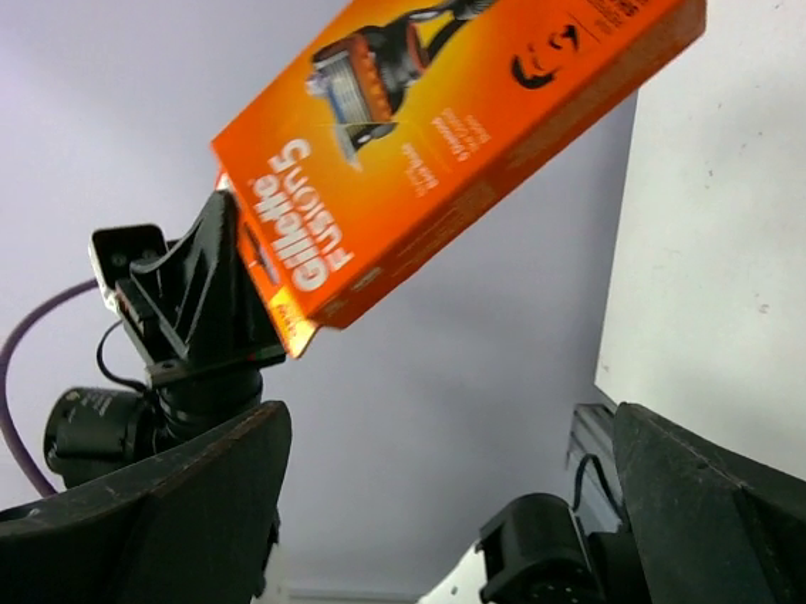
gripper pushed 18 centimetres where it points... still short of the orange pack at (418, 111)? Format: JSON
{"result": false}
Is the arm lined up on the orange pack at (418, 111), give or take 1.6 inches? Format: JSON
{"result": true}
